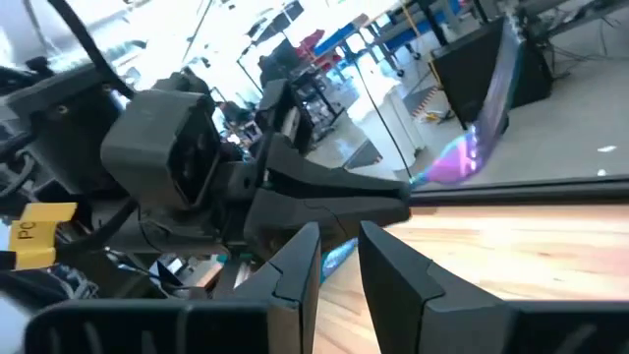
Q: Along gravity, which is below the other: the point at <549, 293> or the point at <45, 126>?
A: The point at <549, 293>
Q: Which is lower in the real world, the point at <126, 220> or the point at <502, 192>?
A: The point at <502, 192>
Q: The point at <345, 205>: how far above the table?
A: About 19.1 centimetres
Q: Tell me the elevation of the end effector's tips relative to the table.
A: About 20.8 centimetres
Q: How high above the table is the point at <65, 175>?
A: About 29.0 centimetres
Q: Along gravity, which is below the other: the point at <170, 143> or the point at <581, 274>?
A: The point at <581, 274>
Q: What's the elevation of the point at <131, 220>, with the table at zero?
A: About 24.7 centimetres
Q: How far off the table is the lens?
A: About 26.2 centimetres
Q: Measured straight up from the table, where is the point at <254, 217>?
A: About 21.5 centimetres
